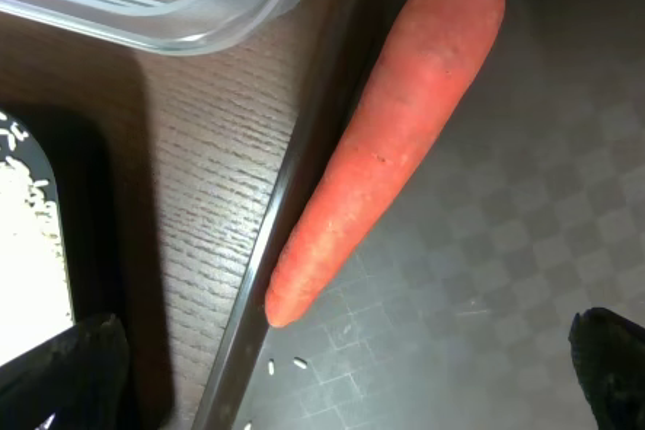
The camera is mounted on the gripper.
Shift the hand to face the short orange carrot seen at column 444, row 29: how much over and up or down?
A. right 1.1 in, up 1.9 in B. left 1.1 in, up 1.9 in C. right 1.1 in, down 1.9 in D. left 1.1 in, down 1.9 in
A
